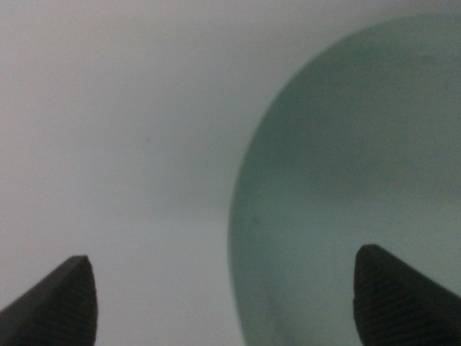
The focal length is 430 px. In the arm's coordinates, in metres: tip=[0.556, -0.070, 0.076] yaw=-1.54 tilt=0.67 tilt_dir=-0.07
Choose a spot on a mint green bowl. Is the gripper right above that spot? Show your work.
Mint green bowl: pixel (388, 153)
Where the gripper would land: (221, 285)
Error right in the image ≈ 0.070 m
Error up in the image ≈ 0.050 m
Image right, in the arm's axes = (cos(yaw), sin(yaw)) = (cos(-1.54), sin(-1.54)) = (0.031, -1.000)
Image up, in the arm's axes = (-sin(yaw), cos(yaw)) = (1.000, 0.031)
Move = error right * image right + error up * image up = 0.070 * (0.031, -1.000) + 0.050 * (1.000, 0.031) = (0.052, -0.068) m
Target = tip + move = (0.556, -0.070) + (0.052, -0.068) = (0.608, -0.138) m
Distance to move = sqrt(0.052^2 + (-0.068)^2) = 0.086 m
Lined up (within 0.02 m)? 0.086 >= 0.02, so no
